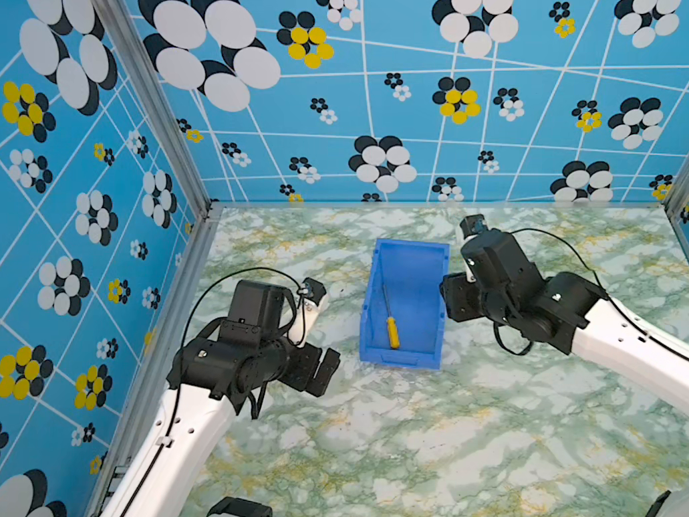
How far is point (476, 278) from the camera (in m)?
0.612
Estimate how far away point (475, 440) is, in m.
0.869
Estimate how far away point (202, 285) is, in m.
1.083
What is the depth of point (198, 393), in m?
0.494
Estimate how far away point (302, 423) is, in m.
0.885
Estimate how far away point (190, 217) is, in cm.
124.9
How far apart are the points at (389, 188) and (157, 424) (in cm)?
84.9
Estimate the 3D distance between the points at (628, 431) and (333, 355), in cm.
55.4
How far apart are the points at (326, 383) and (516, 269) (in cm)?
31.3
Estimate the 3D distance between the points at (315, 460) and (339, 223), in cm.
54.7
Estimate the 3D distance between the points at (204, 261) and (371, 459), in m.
0.596
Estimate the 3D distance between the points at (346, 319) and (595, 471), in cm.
53.6
